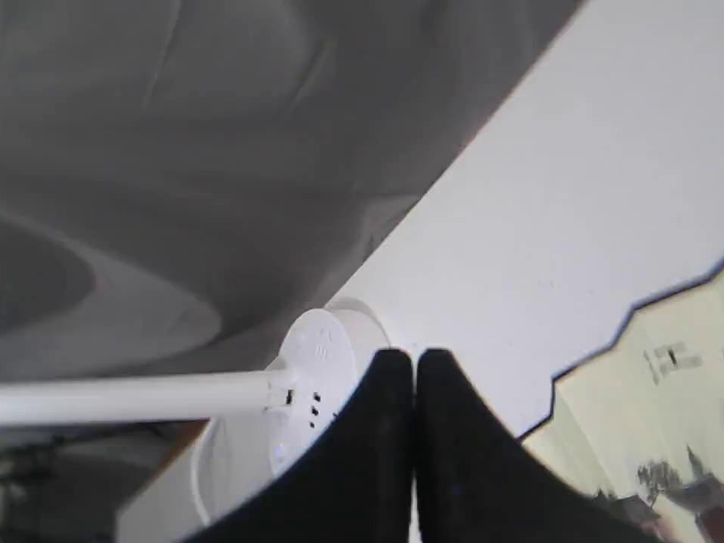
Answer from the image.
| farther item, the surface at (421, 334) vs the surface at (678, 221) | The surface at (421, 334) |
| farther item, the surface at (363, 286) vs the surface at (491, 302) | The surface at (363, 286) |
| farther item, the surface at (559, 109) vs the surface at (387, 454) | The surface at (559, 109) |
| camera depth of the surface at (675, 274) | 0.311 metres |
| the surface at (363, 286)–the surface at (559, 109) distance | 0.230 metres |
